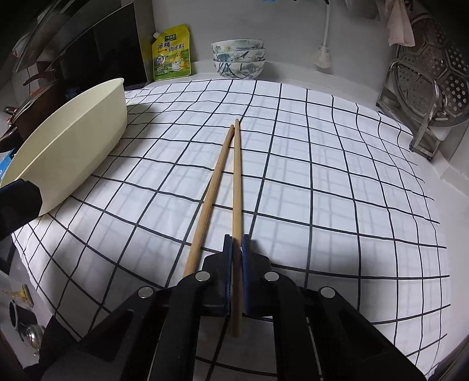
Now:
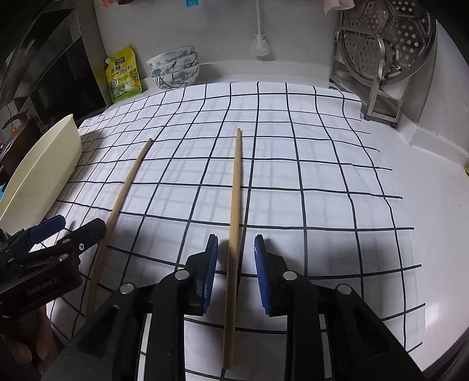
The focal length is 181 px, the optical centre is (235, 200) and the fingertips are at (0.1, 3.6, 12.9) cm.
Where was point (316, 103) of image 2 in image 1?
[379, 128]
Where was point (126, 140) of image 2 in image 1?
[193, 120]
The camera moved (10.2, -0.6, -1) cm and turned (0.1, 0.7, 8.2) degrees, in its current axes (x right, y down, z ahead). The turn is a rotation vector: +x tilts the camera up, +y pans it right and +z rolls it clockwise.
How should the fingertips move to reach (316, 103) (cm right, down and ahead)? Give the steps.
Same point in image 1: (379, 128)
Lens distortion: too large to triangulate
Depth ≈ 23.9 cm
Right of the camera ≈ 13.1 cm
Down from the camera ≈ -15.7 cm
From the fingertips = (right, down, depth) - fingertips = (13.1, -15.7, 23.9) - (0.1, 3.6, 12.9) = (13.0, -19.3, 11.0) cm
Between the fingers? no
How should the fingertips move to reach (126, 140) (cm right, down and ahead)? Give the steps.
Same point in image 1: (193, 120)
Lens distortion: too large to triangulate
Depth ≈ 24.7 cm
Right of the camera ≈ -18.0 cm
Down from the camera ≈ -9.8 cm
From the fingertips = (right, down, depth) - fingertips = (-18.0, -9.8, 24.7) - (0.1, 3.6, 12.9) = (-18.1, -13.4, 11.8) cm
Between the fingers? no
